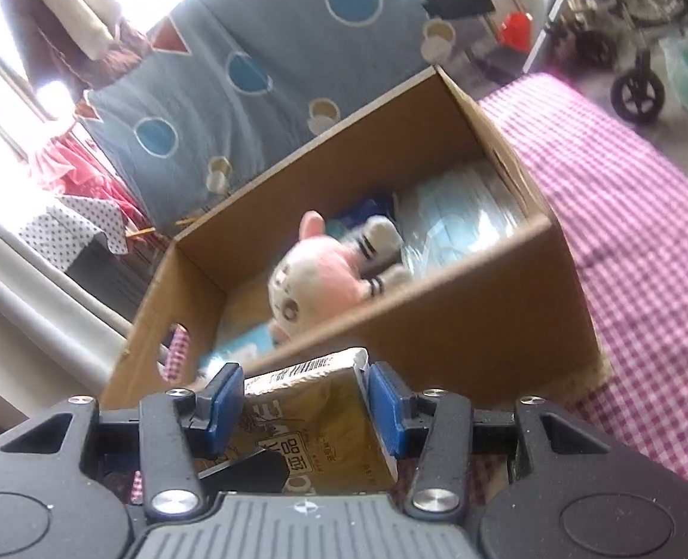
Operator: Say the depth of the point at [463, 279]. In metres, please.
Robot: 0.201 m
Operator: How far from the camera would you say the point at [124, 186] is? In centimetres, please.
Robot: 201.4 cm
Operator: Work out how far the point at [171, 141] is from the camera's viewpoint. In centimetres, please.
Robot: 183.5 cm
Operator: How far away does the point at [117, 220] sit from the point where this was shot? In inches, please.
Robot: 63.8 in
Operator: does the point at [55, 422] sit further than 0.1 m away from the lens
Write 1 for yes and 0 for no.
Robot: 0
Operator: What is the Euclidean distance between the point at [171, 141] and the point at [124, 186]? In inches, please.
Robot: 15.9 in
